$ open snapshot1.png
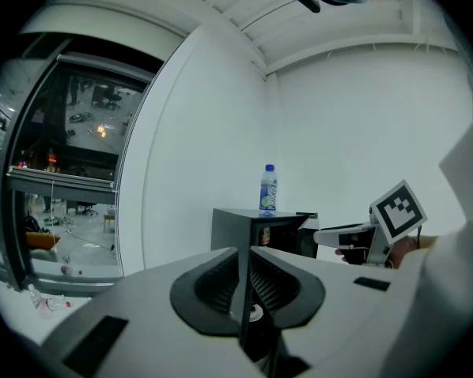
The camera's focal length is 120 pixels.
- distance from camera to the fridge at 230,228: 45.1 centimetres
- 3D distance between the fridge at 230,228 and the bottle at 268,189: 21.5 centimetres
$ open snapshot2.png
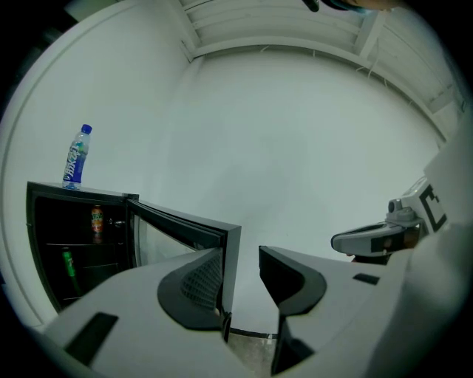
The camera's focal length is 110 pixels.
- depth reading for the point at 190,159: 69.8 centimetres
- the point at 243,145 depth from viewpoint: 64.0 centimetres
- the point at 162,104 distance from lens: 71.9 centimetres
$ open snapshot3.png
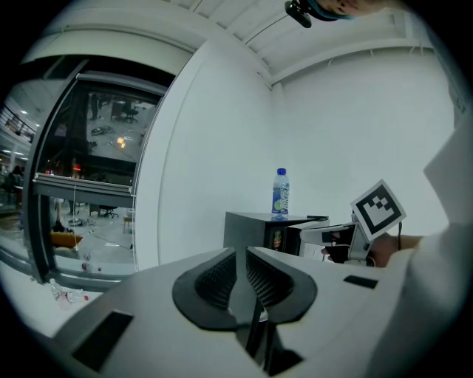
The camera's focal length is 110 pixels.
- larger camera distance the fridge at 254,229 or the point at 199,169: the point at 199,169
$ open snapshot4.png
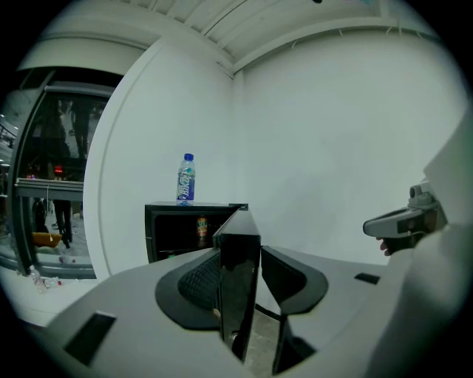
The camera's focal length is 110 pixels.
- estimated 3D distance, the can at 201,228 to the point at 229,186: 50.5 centimetres
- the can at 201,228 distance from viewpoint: 54.8 centimetres
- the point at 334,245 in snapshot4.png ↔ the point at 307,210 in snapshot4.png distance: 27.6 centimetres
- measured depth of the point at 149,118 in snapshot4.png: 53.8 centimetres
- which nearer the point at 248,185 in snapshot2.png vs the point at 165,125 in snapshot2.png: the point at 248,185 in snapshot2.png
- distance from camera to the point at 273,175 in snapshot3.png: 100.4 centimetres
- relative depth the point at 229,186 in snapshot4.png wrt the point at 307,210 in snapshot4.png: 35.8 centimetres
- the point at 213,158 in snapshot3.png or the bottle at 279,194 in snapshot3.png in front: the bottle at 279,194 in snapshot3.png
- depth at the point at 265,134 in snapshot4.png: 85.0 centimetres
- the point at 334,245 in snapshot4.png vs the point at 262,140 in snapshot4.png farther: the point at 262,140 in snapshot4.png
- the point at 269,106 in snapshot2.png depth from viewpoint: 63.6 centimetres
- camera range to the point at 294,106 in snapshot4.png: 68.5 centimetres
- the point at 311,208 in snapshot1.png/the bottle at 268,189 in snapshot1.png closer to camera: the bottle at 268,189 in snapshot1.png
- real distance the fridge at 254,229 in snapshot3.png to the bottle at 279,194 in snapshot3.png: 17.3 centimetres
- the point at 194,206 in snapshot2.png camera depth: 65.8 centimetres
